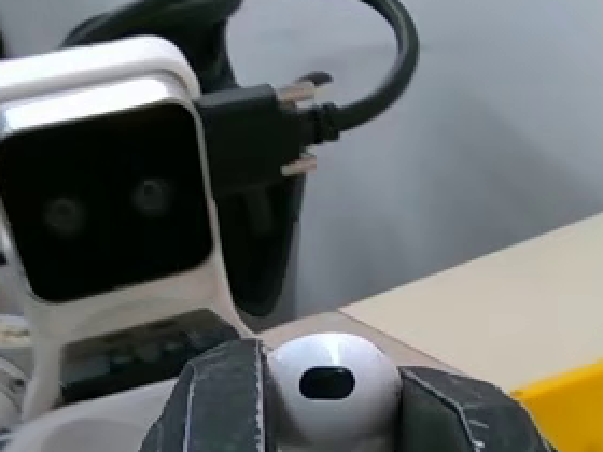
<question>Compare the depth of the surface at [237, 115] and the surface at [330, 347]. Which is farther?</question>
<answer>surface at [237, 115]</answer>
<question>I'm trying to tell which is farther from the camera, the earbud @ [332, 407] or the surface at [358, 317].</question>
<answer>surface at [358, 317]</answer>
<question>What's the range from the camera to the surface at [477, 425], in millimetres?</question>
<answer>75</answer>
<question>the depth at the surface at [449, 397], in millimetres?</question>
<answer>81</answer>
